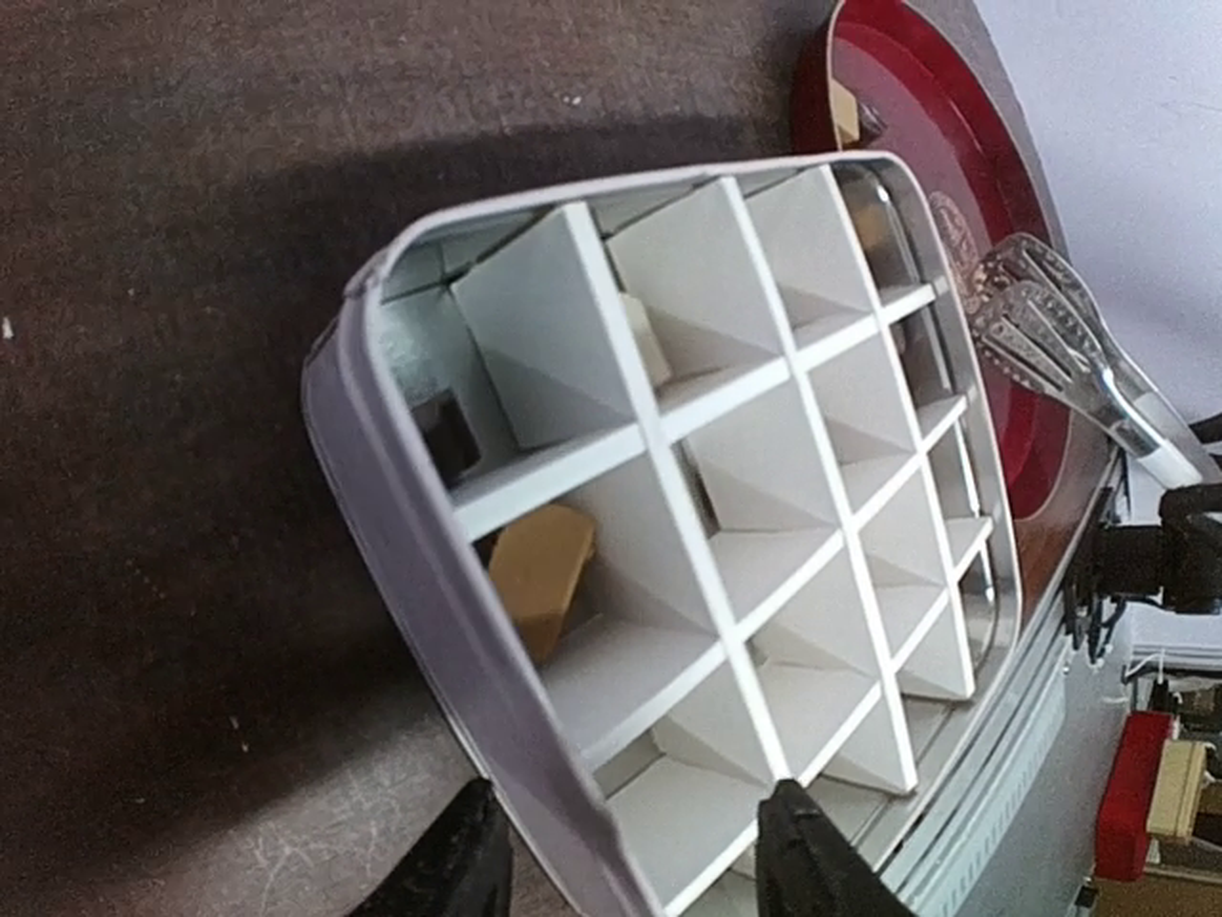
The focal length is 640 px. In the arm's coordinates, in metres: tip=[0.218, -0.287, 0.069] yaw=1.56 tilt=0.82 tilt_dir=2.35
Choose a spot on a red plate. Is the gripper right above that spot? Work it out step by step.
Red plate: at (892, 58)
Spot straight below the gripper: (614, 800)
Gap right in the picture ≈ 0.224 m
Gap up in the picture ≈ 0.322 m
Picture right, in the arm's axes = (cos(yaw), sin(yaw)) = (cos(1.56), sin(1.56)) = (0.011, 1.000)
Picture up, in the arm's axes = (-sin(yaw), cos(yaw)) = (-1.000, 0.011)
Move = gap right * picture right + gap up * picture up = 0.224 * (0.011, 1.000) + 0.322 * (-1.000, 0.011) = (-0.320, 0.228) m
Target = tip + move = (0.218, -0.287) + (-0.320, 0.228) = (-0.102, -0.059) m
Distance to move = sqrt((-0.320)^2 + 0.228^2) = 0.393 m
Lined up (within 0.02 m)? 0.393 >= 0.02, so no
